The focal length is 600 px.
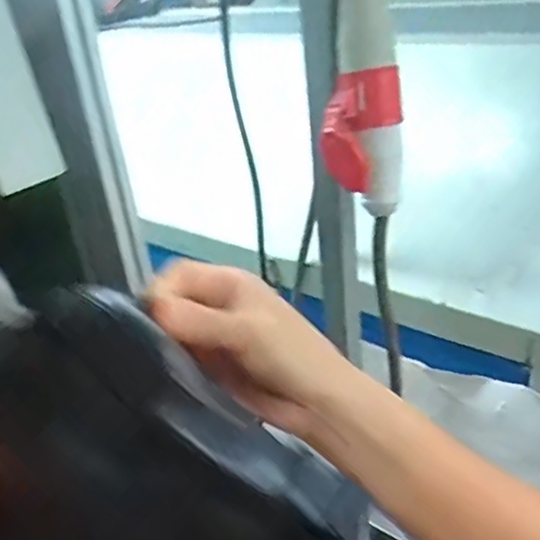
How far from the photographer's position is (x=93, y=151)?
19.41 inches

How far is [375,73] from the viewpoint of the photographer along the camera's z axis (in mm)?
484

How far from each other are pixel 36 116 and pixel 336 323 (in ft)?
1.35

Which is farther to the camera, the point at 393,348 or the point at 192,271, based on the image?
the point at 393,348

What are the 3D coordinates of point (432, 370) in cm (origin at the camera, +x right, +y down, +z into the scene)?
(20.5, 12.7, 75.2)

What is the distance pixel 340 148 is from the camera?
0.51 metres

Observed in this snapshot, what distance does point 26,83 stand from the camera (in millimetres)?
346

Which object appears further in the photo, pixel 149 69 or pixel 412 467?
pixel 149 69

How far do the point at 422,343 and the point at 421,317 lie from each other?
32 millimetres

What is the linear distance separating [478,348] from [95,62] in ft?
1.72

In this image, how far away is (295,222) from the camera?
0.81 meters

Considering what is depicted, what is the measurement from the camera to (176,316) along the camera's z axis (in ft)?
0.96

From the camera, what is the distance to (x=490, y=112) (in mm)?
1018

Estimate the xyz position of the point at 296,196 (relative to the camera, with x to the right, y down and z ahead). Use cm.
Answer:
(3.4, -9.3, 76.1)

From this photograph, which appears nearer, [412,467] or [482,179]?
[412,467]

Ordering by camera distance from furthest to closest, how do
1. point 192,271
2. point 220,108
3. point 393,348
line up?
point 220,108, point 393,348, point 192,271

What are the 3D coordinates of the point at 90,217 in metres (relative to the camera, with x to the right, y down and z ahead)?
(-0.159, -0.047, 0.540)

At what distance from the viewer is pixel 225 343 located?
0.977ft

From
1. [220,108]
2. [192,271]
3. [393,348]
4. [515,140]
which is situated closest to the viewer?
[192,271]

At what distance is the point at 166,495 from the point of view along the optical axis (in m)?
0.64

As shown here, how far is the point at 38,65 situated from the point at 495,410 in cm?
61.8

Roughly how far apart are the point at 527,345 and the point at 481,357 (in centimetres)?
5.7

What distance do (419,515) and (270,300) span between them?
0.15 meters
